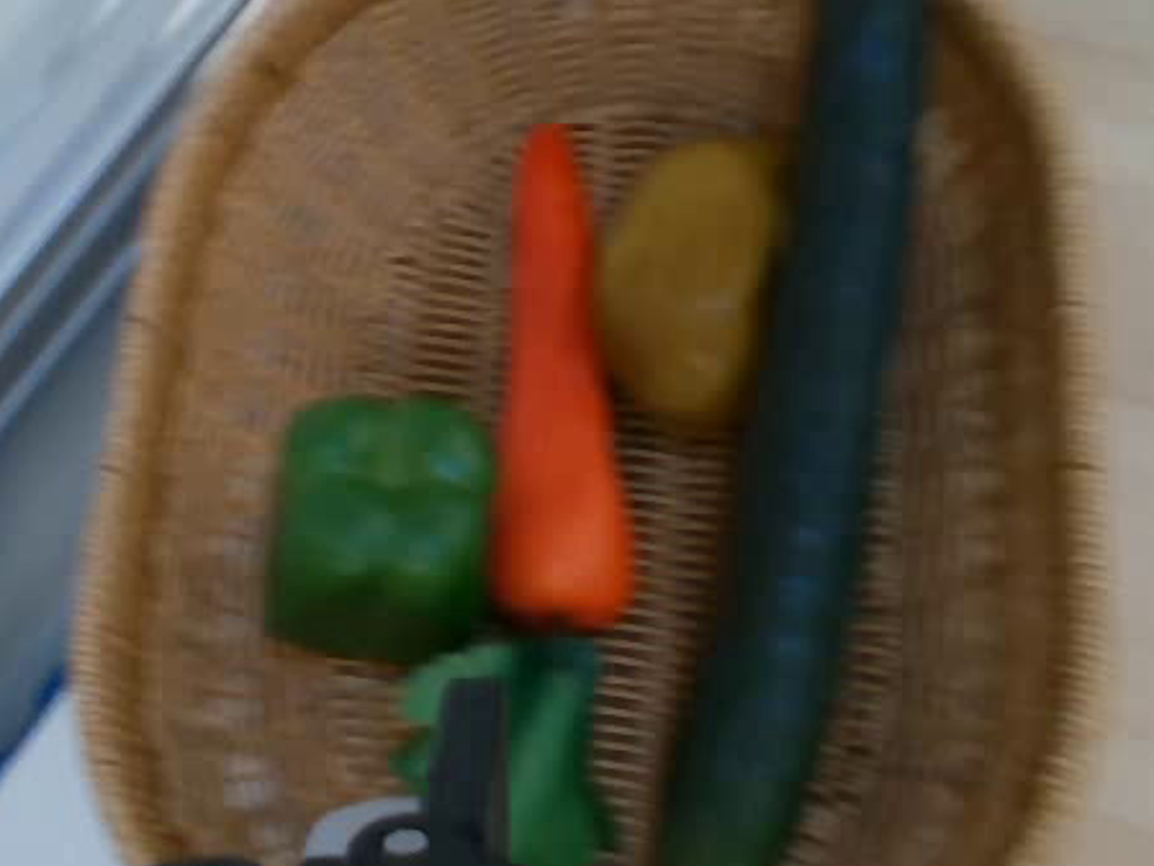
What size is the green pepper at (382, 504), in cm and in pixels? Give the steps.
Real span ≈ 7.1 cm
Endpoints: (373, 655), (389, 401)
Span in the image = √((389 - 373)² + (655 - 401)²) = 255 px
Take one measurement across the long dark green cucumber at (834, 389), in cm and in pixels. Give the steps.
Real span ≈ 3.4 cm
Endpoints: (757, 374), (880, 398)
Span in the image = √((880 - 757)² + (398 - 374)²) = 125 px
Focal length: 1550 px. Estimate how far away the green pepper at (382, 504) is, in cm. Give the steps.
Depth = focal length · real span / span in the image = 1550 · 7.1 / 255 = 43.2 cm
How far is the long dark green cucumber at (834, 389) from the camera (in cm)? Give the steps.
Depth = focal length · real span / span in the image = 1550 · 3.4 / 125 = 42.2 cm
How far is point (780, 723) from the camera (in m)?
0.400
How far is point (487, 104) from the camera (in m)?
0.524
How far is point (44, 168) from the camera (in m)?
0.550
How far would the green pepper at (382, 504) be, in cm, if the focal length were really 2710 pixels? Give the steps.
Depth = focal length · real span / span in the image = 2710 · 7.1 / 255 = 75.5 cm
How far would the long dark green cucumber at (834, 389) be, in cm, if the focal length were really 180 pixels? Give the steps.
Depth = focal length · real span / span in the image = 180 · 3.4 / 125 = 4.9 cm
